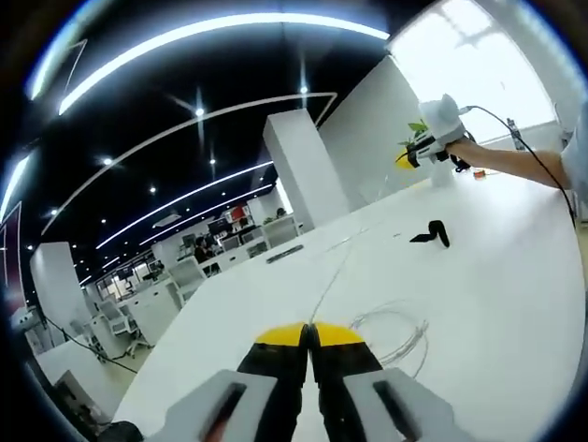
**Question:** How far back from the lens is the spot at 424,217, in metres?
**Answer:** About 0.448 metres

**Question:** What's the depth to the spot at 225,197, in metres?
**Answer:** About 5.034 metres

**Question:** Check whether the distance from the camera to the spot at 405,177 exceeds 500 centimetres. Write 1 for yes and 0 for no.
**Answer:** 0

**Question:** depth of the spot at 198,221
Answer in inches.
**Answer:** About 198.8 inches

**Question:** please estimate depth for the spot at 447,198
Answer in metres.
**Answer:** About 0.512 metres

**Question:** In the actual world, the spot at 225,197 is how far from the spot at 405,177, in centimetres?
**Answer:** About 425.5 centimetres

